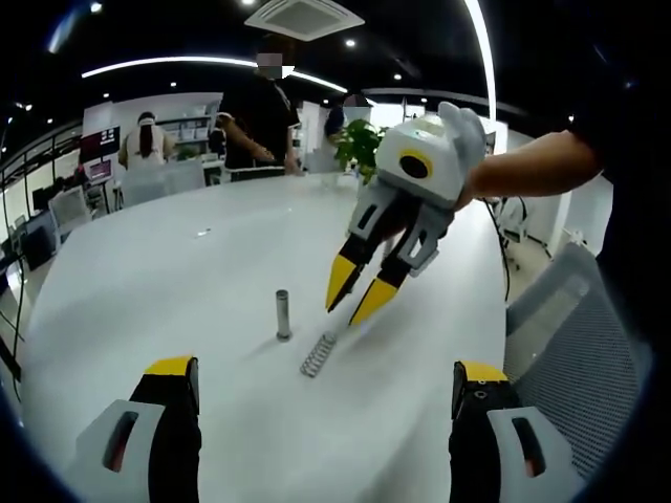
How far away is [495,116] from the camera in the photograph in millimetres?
3013

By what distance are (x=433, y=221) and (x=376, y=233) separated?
53 millimetres

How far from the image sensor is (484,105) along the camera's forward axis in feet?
10.085

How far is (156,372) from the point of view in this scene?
65mm

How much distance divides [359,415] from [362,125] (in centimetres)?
91.3

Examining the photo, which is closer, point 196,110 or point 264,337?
point 264,337

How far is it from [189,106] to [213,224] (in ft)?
16.768

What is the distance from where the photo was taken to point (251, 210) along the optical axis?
1.989 ft

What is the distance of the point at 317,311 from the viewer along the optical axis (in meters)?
0.258

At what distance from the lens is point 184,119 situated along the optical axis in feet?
10.777

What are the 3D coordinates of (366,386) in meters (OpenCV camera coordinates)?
(0.030, 0.113, 0.173)

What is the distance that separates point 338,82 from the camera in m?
4.116

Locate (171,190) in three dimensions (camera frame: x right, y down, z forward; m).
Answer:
(-0.778, -0.337, 0.828)

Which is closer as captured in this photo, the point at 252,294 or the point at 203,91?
the point at 252,294

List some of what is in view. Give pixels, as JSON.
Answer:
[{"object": "square air vent", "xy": [305, 16]}]

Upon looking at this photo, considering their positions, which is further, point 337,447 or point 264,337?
point 264,337

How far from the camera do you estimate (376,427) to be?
0.448ft

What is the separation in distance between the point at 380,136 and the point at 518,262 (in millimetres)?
3268
